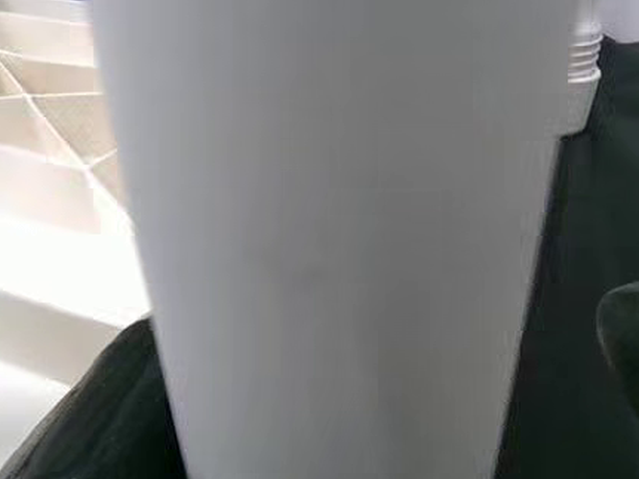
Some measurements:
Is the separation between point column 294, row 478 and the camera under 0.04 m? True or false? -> False
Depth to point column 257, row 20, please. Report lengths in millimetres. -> Maybe 43 mm.
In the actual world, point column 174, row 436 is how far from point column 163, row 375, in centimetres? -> Roughly 0.7 cm in a straight line.
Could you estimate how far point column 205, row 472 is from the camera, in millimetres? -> 64 mm.
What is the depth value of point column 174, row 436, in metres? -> About 0.066 m from the camera.
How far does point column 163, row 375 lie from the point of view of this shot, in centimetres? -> 6.7 cm from the camera.
